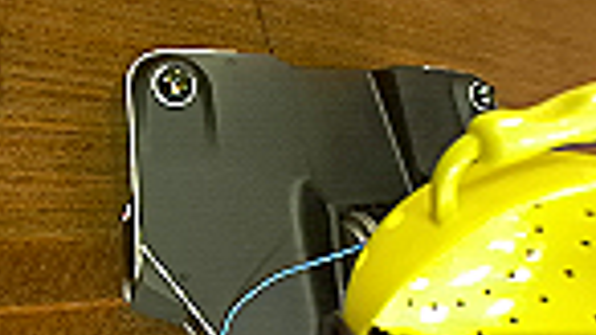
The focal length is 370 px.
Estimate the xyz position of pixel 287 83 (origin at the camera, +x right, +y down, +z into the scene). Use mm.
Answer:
(-16, -123, 544)

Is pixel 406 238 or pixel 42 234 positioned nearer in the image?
pixel 406 238

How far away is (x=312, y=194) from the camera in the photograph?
485 millimetres

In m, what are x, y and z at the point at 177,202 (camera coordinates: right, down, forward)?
(-0.144, 0.041, 0.435)

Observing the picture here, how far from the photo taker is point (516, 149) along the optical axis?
13.1cm

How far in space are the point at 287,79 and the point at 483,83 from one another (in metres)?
0.390

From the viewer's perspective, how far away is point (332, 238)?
1.477ft

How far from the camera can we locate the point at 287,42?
2.281ft

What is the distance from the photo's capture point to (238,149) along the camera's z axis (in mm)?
482

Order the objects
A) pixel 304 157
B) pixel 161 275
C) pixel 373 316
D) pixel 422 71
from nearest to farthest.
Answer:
pixel 373 316, pixel 161 275, pixel 304 157, pixel 422 71

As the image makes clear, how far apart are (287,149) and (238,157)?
70mm

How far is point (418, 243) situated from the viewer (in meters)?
0.145

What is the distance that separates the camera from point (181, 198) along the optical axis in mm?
439

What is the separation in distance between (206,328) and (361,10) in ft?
2.192

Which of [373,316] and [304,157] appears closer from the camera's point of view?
[373,316]

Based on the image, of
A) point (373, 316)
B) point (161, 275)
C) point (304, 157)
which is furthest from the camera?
point (304, 157)

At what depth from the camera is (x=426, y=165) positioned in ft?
1.999

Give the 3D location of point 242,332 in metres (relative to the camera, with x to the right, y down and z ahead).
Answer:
(-0.063, 0.188, 0.416)

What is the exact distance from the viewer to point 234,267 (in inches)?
17.11

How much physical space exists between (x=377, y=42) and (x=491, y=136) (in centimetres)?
67.9

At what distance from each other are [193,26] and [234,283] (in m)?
0.434

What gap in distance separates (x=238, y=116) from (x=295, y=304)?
25.1 centimetres

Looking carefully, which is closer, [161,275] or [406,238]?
[406,238]
